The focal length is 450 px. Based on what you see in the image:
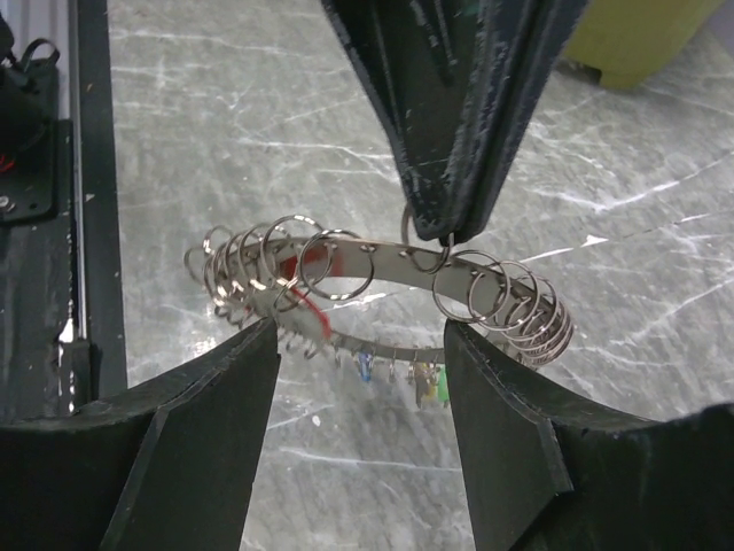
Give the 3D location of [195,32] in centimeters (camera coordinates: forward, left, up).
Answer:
(51.3, 20.7, 27.6)

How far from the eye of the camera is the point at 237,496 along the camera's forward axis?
0.107 metres

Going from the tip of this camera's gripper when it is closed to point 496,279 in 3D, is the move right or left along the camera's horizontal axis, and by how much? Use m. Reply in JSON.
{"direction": "right", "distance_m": 0.043}

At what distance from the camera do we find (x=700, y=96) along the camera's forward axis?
1.657ft

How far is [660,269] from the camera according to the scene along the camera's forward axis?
0.409 m

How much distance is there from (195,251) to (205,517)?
0.338 m

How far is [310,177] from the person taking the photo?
43.3 centimetres

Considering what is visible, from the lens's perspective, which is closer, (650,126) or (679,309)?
(679,309)

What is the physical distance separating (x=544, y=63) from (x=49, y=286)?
1.378 ft

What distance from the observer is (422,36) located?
0.104 meters

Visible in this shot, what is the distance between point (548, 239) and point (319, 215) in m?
0.213

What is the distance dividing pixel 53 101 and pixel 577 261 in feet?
1.770

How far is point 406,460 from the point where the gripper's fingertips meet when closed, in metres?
0.219

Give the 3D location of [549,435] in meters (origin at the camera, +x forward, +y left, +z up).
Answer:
(0.060, -0.023, -0.022)

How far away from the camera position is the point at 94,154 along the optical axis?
0.439 m

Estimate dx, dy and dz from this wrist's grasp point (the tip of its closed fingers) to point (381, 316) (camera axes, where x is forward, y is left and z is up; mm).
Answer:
(227, -10, -17)

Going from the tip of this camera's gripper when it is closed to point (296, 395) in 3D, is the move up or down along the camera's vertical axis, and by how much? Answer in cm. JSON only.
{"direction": "down", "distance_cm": 7.5}

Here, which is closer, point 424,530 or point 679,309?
point 424,530

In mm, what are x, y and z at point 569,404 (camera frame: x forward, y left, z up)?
(79, -34, -23)

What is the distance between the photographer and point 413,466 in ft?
1.079

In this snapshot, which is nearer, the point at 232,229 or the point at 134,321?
the point at 134,321

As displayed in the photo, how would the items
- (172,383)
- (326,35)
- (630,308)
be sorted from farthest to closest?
(326,35) → (630,308) → (172,383)

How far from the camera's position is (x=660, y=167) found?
1.508 feet

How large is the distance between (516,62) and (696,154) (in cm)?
49.3

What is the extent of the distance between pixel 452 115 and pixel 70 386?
36.8cm

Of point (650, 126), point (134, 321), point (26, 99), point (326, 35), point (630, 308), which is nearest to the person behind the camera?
point (134, 321)

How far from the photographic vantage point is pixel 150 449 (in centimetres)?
6.7
